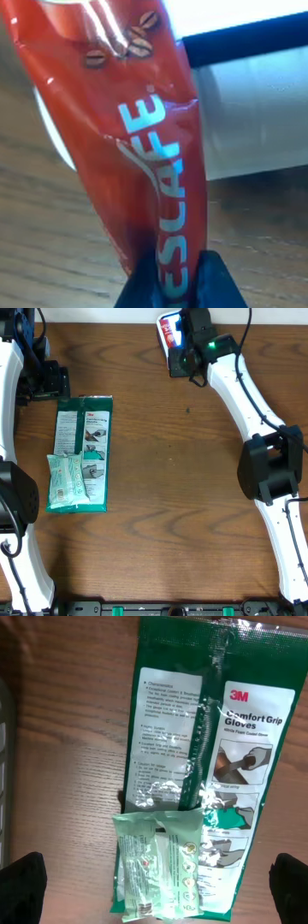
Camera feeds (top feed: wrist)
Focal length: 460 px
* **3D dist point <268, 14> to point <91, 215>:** 98 mm
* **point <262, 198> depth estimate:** 147 mm
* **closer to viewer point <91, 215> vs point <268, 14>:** point <268, 14>
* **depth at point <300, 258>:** 144 mm
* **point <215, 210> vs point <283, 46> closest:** point <283, 46>
